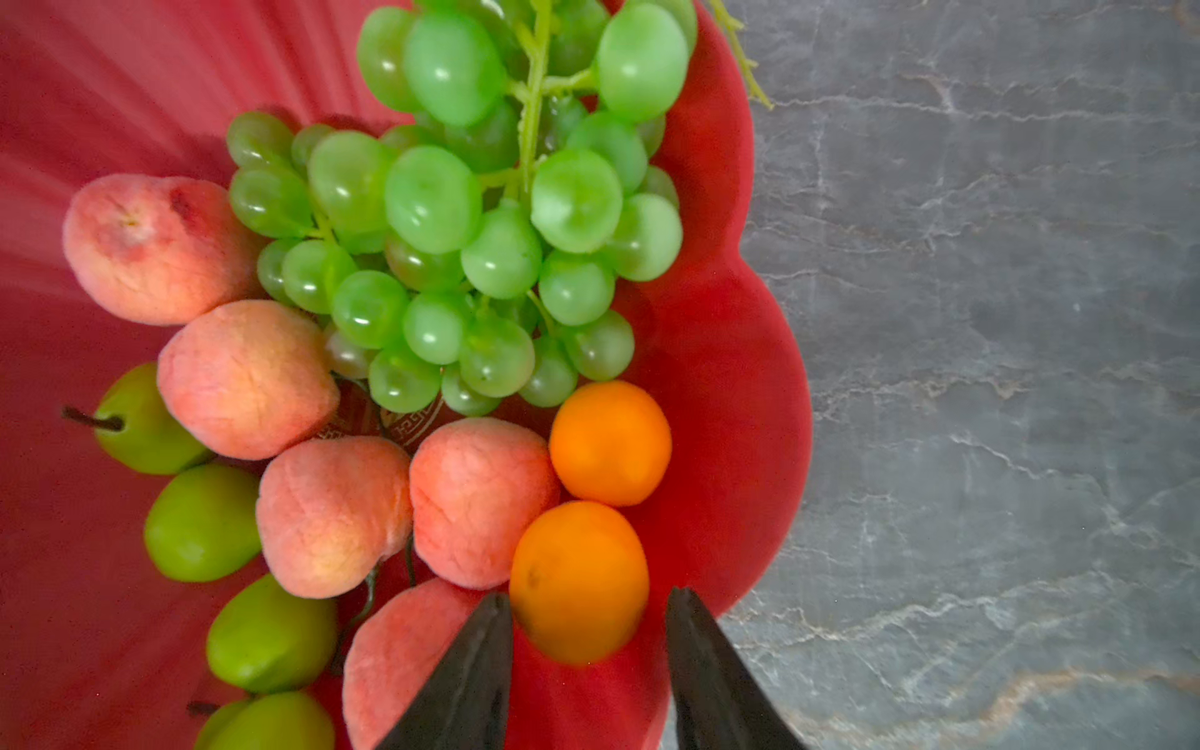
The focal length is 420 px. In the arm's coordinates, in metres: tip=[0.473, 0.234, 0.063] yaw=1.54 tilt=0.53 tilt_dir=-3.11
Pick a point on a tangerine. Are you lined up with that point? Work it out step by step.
Tangerine: at (579, 557)
Spot straight below the gripper: (590, 614)
Error right in the picture ≈ -0.002 m
Error up in the picture ≈ 0.014 m
Picture right, in the arm's axes = (cos(yaw), sin(yaw)) = (cos(1.54), sin(1.54)) = (0.031, 1.000)
Picture up, in the arm's axes = (-sin(yaw), cos(yaw)) = (-1.000, 0.031)
Move = error right · picture right + error up · picture up = -0.002 · (0.031, 1.000) + 0.014 · (-1.000, 0.031) = (-0.014, -0.002) m
Target = tip + move = (0.473, 0.234) + (-0.014, -0.002) = (0.459, 0.232) m
Length of the move = √((-0.014)² + (-0.002)²) = 0.014 m
Lined up (within 0.02 m)? 0.014 < 0.02, so yes
